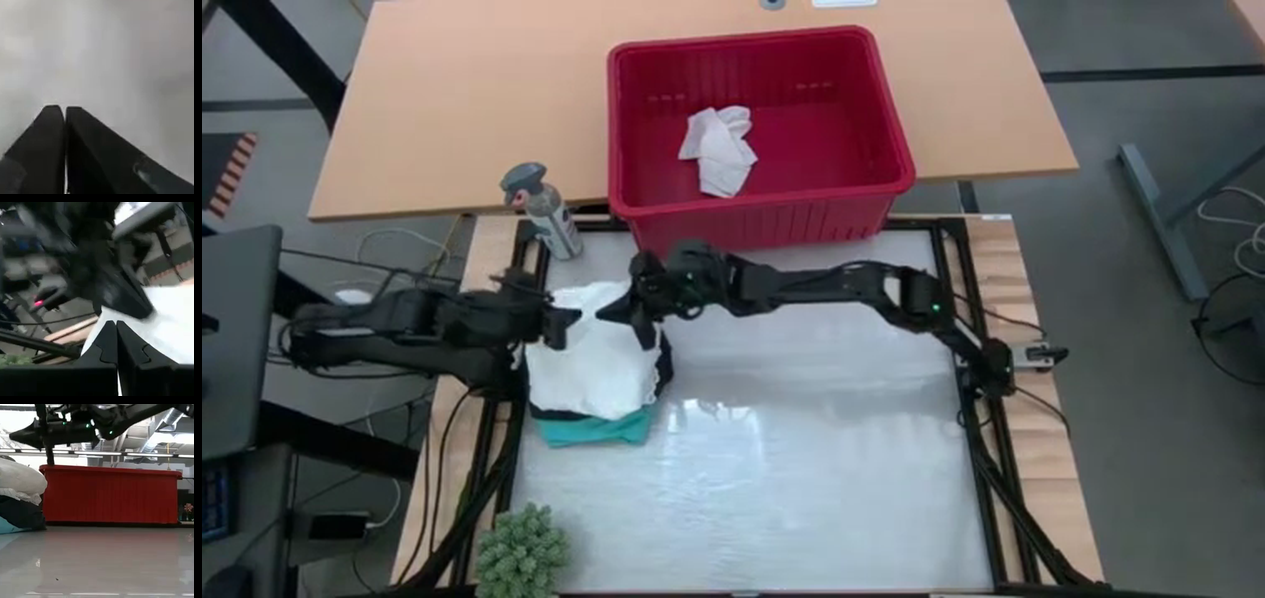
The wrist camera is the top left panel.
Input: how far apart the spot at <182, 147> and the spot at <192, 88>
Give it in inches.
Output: The distance is about 3.4 inches.
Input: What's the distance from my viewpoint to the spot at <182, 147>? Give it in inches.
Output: The depth is 18.1 inches.
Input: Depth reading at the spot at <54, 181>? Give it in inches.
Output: 2.6 inches.
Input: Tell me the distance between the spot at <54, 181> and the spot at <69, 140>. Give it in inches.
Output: The distance is about 1.0 inches.
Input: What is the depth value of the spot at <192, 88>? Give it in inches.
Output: Close to 20.1 inches.
